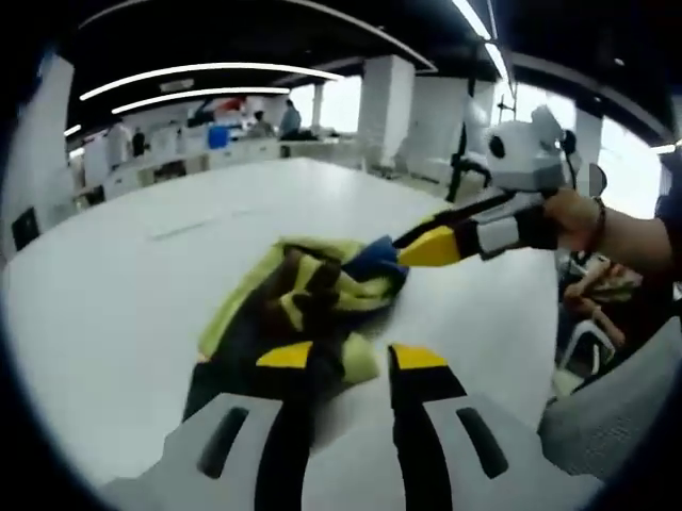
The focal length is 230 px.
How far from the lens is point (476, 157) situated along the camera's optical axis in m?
0.640

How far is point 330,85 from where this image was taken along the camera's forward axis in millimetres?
4631

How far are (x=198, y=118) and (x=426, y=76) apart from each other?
557.3 centimetres

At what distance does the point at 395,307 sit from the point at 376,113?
4.582 meters

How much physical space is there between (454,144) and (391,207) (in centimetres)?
414.4

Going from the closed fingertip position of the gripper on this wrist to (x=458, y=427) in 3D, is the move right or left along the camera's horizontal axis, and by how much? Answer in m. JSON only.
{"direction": "right", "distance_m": 0.036}

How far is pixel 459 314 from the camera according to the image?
0.761 feet

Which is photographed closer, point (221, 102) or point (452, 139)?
point (452, 139)

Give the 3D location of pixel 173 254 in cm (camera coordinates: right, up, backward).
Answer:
(-27.6, -0.7, -27.7)

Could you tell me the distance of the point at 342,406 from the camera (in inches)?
5.47

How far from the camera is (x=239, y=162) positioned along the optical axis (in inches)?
77.90

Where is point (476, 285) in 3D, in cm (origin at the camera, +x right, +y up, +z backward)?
(18.0, -5.0, -28.1)

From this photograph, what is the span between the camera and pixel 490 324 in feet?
0.710

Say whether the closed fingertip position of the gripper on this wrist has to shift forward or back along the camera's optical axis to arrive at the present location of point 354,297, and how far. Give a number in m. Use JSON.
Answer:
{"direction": "forward", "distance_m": 0.060}

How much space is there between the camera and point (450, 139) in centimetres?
368.8

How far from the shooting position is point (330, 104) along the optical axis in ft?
15.767

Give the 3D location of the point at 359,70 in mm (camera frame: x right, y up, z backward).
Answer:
(241, 4115, -3982)

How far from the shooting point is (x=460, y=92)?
125.88 inches

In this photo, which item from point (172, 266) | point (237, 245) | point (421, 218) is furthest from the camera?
point (421, 218)

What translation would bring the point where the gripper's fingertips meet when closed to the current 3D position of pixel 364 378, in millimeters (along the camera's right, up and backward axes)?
(15, -50, -33)

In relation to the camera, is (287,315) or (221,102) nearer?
(287,315)

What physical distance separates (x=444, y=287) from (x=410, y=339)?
10.5 centimetres

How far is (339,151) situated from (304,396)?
2.641 metres

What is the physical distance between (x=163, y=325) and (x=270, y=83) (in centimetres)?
688.9

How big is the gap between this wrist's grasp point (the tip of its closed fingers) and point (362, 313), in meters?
0.087

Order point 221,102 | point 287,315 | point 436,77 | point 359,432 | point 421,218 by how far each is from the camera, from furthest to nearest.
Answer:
1. point 221,102
2. point 436,77
3. point 421,218
4. point 287,315
5. point 359,432
